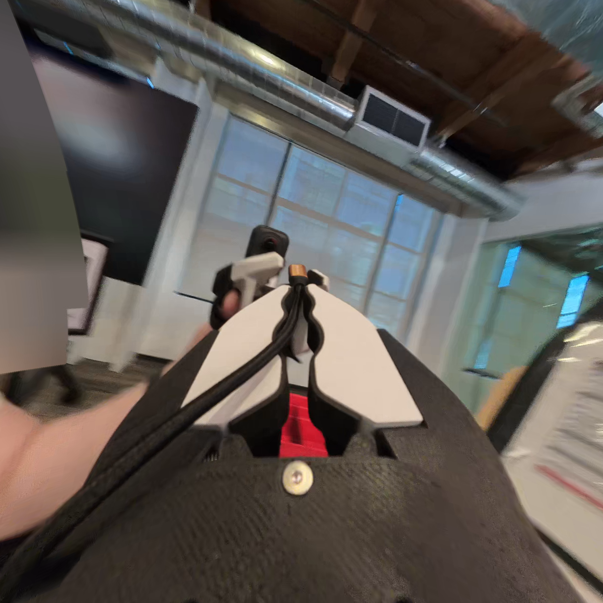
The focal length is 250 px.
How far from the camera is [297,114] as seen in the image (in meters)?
2.348

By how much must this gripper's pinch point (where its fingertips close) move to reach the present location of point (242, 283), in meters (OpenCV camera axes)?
(-0.040, -0.006, 0.035)

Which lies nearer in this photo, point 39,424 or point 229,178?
point 39,424

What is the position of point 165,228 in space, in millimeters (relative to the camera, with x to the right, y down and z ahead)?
(-1330, -710, 2471)

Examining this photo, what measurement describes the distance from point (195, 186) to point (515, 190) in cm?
365.6

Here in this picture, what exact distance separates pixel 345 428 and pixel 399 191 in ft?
12.512

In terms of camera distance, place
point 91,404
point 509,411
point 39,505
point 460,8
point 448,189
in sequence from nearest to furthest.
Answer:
1. point 39,505
2. point 509,411
3. point 91,404
4. point 460,8
5. point 448,189

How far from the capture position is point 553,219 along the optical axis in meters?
2.499

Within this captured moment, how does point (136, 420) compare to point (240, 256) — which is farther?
point (240, 256)

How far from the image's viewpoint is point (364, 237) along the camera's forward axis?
3283 mm

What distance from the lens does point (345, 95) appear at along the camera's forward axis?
224.2 cm

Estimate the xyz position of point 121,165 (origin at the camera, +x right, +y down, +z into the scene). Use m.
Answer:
(-0.875, -0.658, 1.229)

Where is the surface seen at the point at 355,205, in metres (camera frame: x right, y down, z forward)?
(0.686, -1.218, 3.223)

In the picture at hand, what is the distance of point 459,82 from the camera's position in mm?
2413

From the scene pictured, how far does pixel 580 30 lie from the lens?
1274mm

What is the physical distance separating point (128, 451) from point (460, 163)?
3.351m

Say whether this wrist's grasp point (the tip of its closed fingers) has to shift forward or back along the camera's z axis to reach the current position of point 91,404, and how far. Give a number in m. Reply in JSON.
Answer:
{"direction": "forward", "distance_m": 1.549}

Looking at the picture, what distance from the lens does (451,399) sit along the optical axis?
7.0cm

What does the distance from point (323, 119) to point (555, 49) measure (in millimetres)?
1620

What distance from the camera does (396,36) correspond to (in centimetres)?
216.8

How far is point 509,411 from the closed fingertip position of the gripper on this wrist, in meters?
0.453

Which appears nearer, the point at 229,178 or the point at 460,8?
the point at 460,8

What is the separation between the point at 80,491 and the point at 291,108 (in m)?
2.876

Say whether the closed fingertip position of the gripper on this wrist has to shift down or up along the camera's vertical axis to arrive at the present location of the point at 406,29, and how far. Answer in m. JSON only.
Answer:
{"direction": "up", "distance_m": 2.252}

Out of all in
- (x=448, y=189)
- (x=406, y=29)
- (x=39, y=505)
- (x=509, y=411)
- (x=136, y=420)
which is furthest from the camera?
(x=448, y=189)

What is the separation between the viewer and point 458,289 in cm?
318.0

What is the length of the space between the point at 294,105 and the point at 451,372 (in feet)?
11.464
